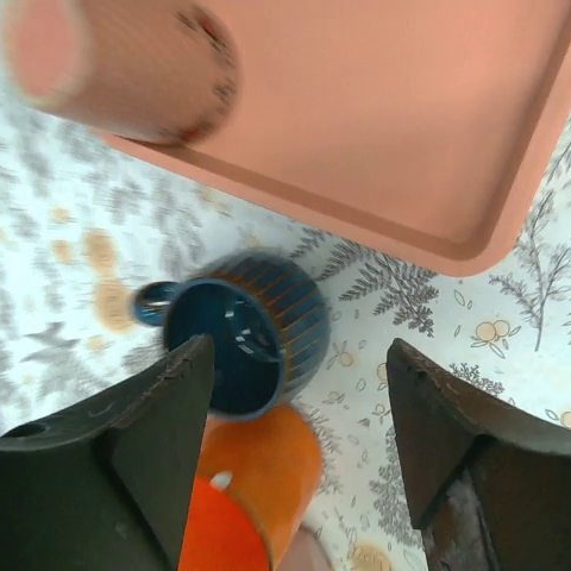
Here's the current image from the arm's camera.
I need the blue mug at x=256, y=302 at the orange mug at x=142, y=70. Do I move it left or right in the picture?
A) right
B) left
B
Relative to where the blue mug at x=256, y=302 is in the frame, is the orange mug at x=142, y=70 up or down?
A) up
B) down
A
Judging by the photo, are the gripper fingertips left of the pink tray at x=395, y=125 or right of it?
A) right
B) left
B
